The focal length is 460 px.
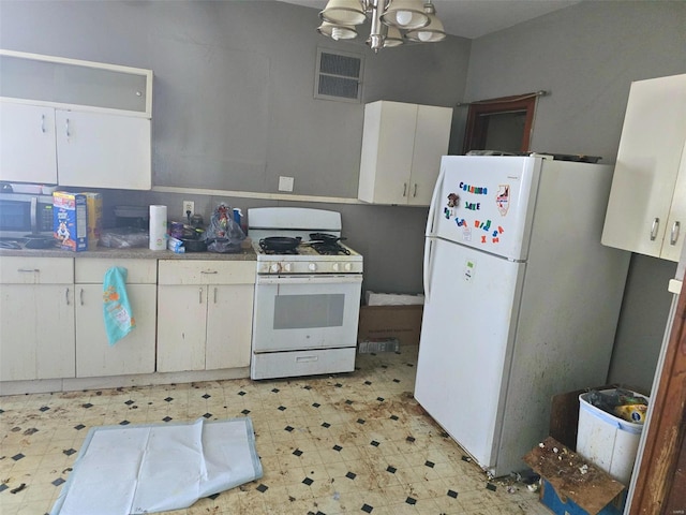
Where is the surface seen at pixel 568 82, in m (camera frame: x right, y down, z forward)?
(1.44, -1.12, 2.94)

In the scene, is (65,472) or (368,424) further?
(368,424)

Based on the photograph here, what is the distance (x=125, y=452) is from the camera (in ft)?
7.70

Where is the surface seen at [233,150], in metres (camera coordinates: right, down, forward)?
(-0.82, -0.80, 3.45)

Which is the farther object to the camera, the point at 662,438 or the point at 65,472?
the point at 65,472

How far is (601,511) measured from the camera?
199 centimetres

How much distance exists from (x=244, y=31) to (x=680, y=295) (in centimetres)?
309

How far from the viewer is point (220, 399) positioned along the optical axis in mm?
2955

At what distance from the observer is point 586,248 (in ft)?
7.59

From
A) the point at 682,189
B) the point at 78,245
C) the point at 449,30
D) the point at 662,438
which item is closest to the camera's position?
the point at 662,438

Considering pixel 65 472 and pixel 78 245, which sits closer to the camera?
pixel 65 472

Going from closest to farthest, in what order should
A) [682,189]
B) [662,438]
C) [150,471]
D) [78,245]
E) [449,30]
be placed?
[662,438] → [682,189] → [150,471] → [78,245] → [449,30]

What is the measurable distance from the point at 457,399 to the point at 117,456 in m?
1.82

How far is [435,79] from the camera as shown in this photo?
388 centimetres

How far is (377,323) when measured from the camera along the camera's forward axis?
3.89 m

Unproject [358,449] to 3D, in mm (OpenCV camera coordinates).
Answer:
(86, 1064, 2564)

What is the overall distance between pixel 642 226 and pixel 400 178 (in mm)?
1842

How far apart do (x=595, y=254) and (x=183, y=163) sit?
2721mm

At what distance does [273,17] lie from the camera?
11.0 ft

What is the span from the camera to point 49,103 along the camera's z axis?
2.76 m

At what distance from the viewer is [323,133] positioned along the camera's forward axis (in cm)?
366

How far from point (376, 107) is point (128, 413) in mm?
2678

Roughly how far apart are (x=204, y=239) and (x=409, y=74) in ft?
7.06
